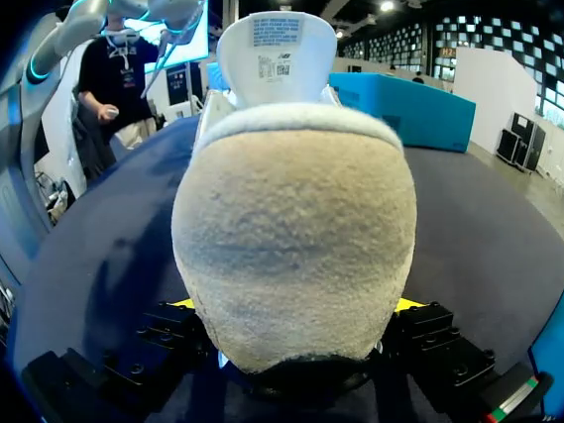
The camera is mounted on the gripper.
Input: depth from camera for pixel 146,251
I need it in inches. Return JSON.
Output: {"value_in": 6.7}
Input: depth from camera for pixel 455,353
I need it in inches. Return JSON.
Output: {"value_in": 1.5}
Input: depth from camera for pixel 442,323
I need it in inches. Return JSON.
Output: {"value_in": 2.1}
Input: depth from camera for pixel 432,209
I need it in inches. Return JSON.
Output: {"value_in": 7.6}
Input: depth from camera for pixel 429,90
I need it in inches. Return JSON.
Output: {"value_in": 11.3}
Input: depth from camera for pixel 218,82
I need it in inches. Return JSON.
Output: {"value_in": 102.3}
